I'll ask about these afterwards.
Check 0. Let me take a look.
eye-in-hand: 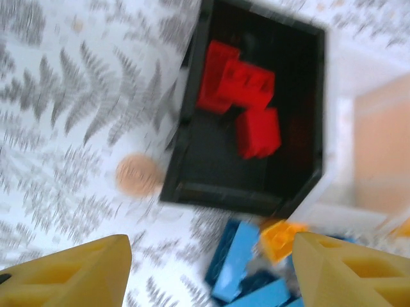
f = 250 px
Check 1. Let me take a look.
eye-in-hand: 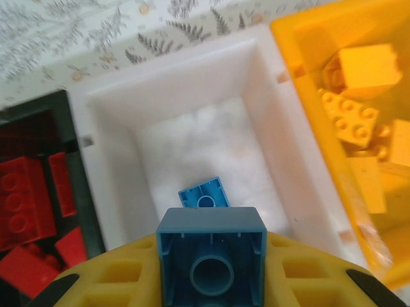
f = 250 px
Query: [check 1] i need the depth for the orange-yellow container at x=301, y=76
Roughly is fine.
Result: About 13 cm.
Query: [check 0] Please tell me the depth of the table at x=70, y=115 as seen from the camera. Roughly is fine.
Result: About 23 cm.
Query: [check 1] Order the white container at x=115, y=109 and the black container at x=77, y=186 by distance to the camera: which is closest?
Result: The black container.
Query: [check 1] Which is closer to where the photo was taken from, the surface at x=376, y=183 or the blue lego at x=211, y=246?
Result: The blue lego at x=211, y=246.
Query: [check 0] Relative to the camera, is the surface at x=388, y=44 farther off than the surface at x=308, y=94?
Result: Yep.
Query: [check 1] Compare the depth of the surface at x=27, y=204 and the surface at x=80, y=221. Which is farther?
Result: The surface at x=27, y=204.
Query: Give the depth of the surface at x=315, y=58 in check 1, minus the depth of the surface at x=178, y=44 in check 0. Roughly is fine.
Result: -8 cm.
